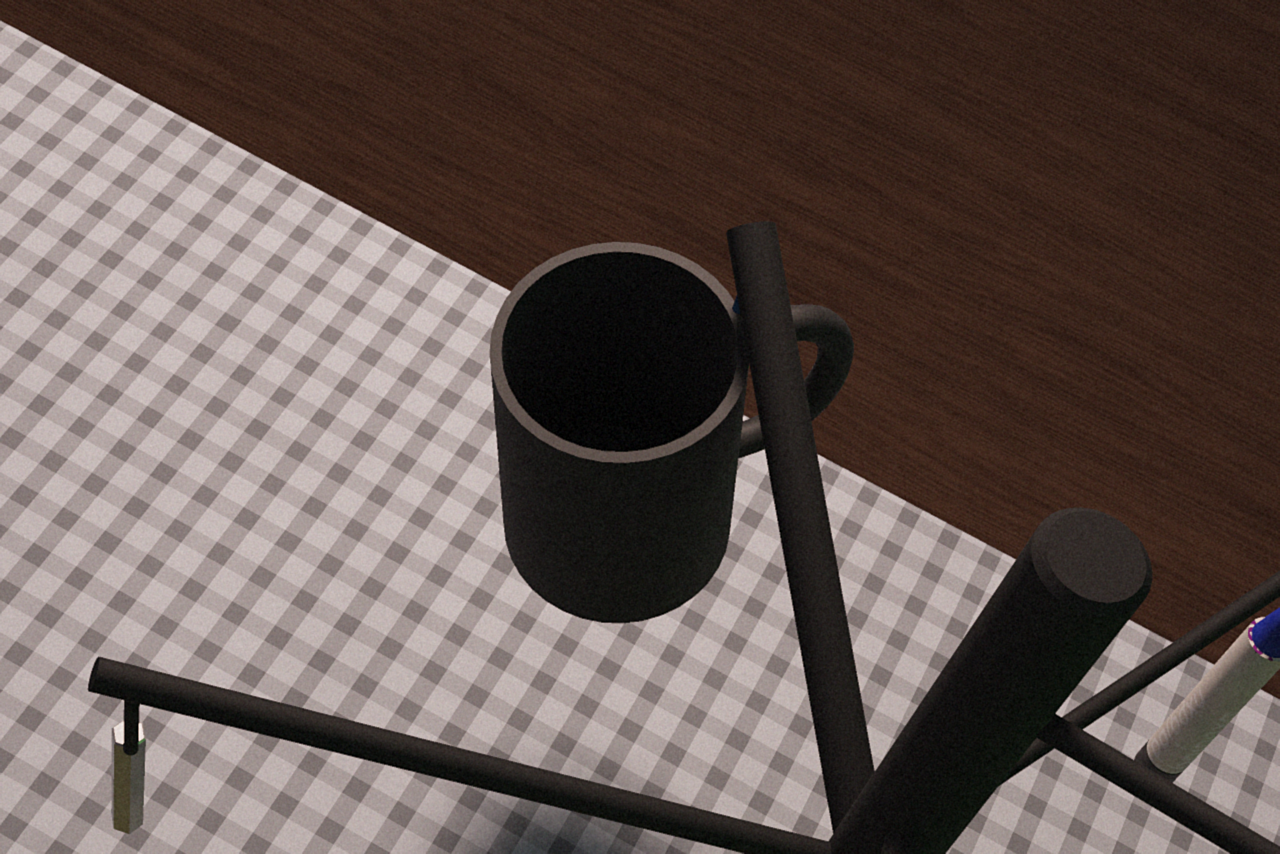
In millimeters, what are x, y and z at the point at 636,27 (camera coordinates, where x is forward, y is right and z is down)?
(2108, -3, -384)

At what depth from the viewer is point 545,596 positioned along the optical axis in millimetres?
621

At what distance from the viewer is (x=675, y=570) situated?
60.1cm

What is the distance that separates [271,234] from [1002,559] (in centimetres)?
29.5

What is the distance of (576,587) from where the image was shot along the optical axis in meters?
0.60

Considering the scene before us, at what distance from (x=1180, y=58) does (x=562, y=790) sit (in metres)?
1.89

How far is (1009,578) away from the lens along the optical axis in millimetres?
417

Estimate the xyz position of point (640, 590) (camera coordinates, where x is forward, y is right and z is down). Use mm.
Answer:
(604, 0, 45)

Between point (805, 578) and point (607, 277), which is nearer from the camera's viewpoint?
point (805, 578)

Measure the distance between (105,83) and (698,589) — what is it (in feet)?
1.17

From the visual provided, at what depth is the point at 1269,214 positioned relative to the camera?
2138mm

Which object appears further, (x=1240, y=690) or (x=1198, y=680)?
(x=1198, y=680)

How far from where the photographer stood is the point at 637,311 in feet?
1.95

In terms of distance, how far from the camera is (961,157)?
6.883ft

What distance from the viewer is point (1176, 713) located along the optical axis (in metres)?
0.65

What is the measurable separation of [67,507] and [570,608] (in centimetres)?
20.9

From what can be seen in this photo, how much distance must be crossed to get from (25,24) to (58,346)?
4.208 ft

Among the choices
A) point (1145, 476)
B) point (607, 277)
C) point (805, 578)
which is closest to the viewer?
point (805, 578)

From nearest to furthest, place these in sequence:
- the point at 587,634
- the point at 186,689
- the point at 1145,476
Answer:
the point at 186,689 < the point at 587,634 < the point at 1145,476

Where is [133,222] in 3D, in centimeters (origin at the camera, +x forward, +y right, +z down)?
(80.5, -18.6, -7.5)

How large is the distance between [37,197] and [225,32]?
123.9 cm

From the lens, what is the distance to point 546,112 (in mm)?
2024
